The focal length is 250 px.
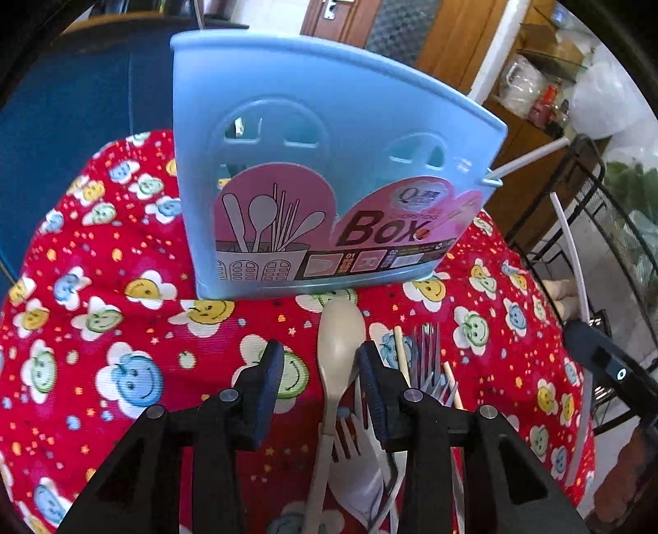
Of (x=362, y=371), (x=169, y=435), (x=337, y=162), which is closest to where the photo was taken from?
(x=169, y=435)

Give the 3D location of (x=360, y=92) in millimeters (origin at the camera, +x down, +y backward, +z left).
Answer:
(-60, -64, -12)

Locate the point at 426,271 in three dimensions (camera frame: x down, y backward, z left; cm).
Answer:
(-0.8, -19.4, -8.2)

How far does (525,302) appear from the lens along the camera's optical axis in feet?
0.681

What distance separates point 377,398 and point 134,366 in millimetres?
112

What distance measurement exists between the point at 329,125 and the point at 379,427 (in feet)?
0.331

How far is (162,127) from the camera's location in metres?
0.578

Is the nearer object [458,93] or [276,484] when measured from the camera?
[458,93]

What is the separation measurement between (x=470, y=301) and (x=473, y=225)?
6.51 inches

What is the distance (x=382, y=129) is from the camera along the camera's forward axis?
0.253 feet

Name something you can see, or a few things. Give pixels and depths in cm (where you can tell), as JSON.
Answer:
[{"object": "red smiley tablecloth", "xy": [103, 329]}, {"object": "light blue utensil box", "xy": [329, 172], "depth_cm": 8.8}, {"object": "black wire rack", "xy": [600, 226]}, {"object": "beige spoon", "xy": [339, 345], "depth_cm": 12.3}]

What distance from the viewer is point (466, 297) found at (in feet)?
0.597

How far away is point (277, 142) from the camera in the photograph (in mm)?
74

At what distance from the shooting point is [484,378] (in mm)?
149

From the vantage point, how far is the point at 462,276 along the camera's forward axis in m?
0.209

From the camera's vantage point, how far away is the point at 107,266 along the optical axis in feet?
0.445

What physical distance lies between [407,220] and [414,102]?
0.062 metres

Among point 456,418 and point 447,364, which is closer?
point 456,418
